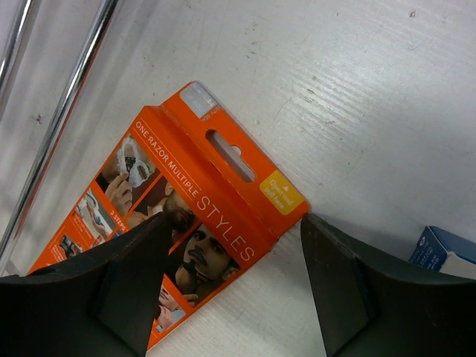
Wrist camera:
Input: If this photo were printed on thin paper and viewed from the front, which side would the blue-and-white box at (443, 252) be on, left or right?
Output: right
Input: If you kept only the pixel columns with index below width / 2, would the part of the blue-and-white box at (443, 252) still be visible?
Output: no
